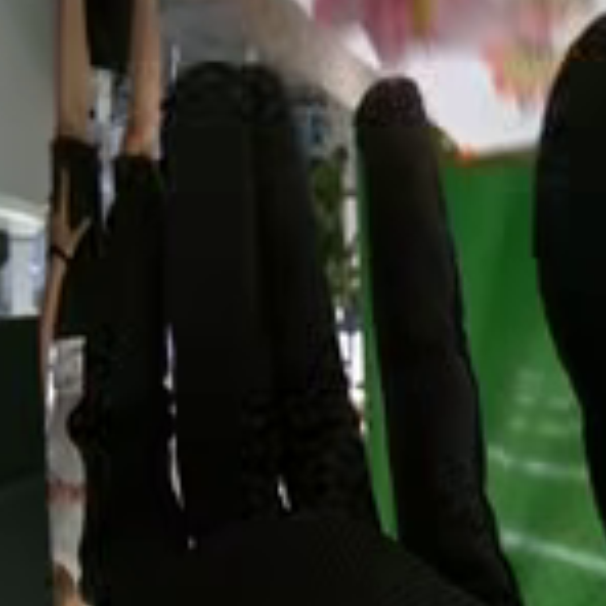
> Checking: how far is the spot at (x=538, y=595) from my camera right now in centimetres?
114.0 cm
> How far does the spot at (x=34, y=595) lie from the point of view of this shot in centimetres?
76.8 cm
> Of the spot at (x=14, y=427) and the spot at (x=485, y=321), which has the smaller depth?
the spot at (x=14, y=427)
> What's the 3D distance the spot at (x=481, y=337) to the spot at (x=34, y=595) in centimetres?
104.3 cm
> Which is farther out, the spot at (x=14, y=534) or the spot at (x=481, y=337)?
the spot at (x=481, y=337)
